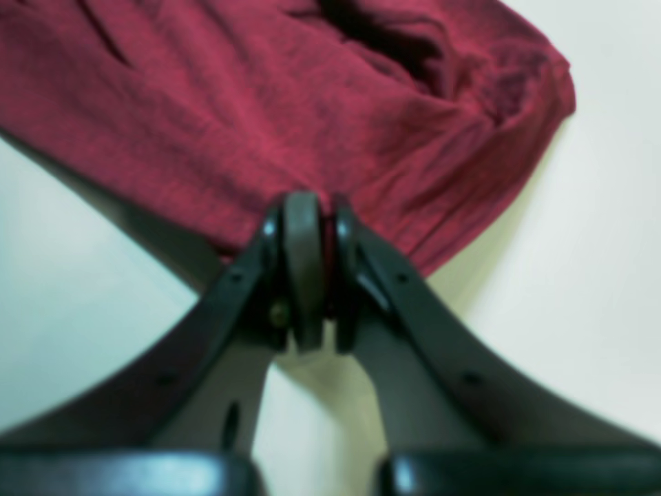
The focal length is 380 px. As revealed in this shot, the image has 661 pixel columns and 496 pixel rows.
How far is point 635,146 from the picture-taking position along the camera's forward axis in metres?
0.22

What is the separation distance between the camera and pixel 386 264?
85 millimetres

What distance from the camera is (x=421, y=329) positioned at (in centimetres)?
6.7

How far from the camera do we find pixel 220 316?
0.07 meters

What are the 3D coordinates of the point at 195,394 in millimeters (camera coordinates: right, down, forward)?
(-20, 22, 56)

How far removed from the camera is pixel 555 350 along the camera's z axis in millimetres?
196

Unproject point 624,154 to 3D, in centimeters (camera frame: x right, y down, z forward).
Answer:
(16.9, -5.4, 21.9)

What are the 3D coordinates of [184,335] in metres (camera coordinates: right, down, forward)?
(-0.026, 0.016, 0.067)

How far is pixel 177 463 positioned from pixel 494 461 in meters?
0.03

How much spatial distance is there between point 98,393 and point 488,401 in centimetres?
5.6

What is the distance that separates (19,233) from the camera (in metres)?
0.19

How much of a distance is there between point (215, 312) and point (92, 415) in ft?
0.09

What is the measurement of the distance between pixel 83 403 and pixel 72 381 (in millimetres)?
156

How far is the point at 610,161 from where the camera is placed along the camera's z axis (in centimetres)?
21.8

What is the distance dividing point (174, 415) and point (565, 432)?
2.02 inches

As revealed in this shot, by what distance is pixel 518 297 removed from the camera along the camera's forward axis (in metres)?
0.20

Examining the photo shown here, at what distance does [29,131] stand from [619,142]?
0.32m

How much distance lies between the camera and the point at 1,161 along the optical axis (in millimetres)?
197
